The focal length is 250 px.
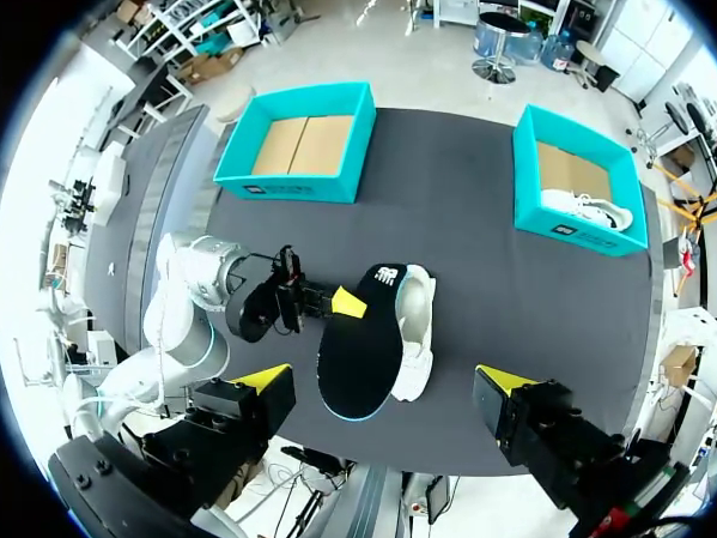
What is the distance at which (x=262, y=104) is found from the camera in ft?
2.053

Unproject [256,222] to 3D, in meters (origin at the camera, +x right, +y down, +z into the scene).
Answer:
(-0.292, -0.133, 0.671)

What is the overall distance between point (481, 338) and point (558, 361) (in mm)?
231

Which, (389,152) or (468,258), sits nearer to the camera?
(468,258)

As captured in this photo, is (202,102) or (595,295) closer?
(595,295)

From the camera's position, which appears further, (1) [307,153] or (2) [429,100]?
(2) [429,100]

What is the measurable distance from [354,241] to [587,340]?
664 millimetres

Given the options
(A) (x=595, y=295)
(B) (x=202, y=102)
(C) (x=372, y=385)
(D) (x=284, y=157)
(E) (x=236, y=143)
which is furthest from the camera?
(B) (x=202, y=102)

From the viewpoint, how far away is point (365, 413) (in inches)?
7.40

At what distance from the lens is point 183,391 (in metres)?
1.461

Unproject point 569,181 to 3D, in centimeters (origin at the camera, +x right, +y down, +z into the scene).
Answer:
(57.3, -25.4, 48.4)

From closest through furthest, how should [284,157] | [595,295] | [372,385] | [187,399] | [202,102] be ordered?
1. [372,385]
2. [595,295]
3. [284,157]
4. [187,399]
5. [202,102]

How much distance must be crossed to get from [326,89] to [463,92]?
1490 mm

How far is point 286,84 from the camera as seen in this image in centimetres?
182.4

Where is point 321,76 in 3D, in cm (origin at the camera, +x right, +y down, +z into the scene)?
(-38.2, -171.1, 174.4)

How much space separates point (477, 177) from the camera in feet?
1.800

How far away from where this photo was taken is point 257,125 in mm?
657

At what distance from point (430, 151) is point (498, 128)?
227 millimetres

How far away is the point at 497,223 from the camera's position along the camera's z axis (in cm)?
52.5

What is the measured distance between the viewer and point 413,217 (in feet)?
1.878

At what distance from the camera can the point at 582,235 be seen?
405 millimetres

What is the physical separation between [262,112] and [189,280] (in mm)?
619

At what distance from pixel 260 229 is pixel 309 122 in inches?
14.13
